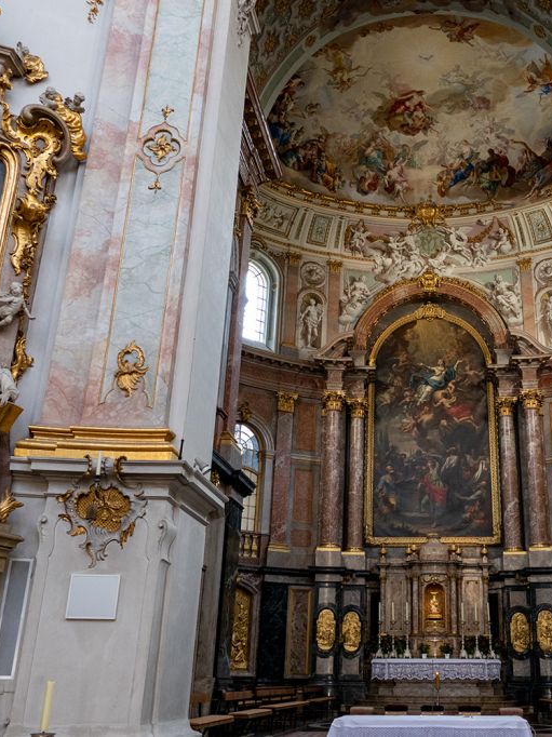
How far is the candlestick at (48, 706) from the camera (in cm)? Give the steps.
Edges: (50, 680), (43, 732)
True size ≈ 35.1 cm
Size in the image = sqrt((50 - 43)^2 + (732 - 680)^2) = 52 px
Focal length ≈ 800 px
Depth = focal length * true size / size in the image = 800 * 35.1 / 52 = 540.0 cm
